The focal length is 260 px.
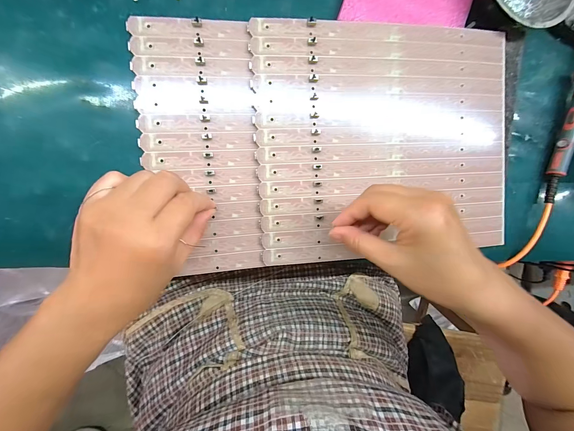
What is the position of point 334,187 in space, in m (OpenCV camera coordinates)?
(0.050, -0.029, 0.269)

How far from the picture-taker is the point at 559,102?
336 millimetres

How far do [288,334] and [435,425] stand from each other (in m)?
0.153

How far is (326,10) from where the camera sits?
0.271 meters

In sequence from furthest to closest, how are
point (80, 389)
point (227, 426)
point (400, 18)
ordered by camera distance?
point (80, 389) > point (400, 18) > point (227, 426)

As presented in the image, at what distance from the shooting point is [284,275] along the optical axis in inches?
15.36

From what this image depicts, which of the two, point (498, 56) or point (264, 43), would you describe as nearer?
point (264, 43)

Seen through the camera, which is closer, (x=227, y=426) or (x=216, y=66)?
(x=227, y=426)

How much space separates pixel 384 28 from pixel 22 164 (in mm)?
366

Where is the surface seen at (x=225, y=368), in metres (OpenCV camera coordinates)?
(-0.067, 0.168, 0.283)

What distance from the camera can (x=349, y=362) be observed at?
0.976ft

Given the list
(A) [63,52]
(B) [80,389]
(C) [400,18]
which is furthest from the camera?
(B) [80,389]

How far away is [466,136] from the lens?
11.30 inches

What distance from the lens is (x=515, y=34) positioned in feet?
0.990

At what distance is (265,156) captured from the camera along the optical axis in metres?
0.257

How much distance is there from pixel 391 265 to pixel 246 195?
14.9 centimetres

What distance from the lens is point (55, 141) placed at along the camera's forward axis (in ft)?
0.759

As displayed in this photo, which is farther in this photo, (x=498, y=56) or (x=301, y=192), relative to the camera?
(x=498, y=56)

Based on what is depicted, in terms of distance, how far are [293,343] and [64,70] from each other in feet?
1.154

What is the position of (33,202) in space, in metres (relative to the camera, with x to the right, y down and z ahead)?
(-0.223, -0.011, 0.227)

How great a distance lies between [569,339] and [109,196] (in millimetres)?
392

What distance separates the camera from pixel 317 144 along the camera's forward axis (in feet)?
0.860

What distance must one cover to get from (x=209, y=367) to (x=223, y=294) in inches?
3.78
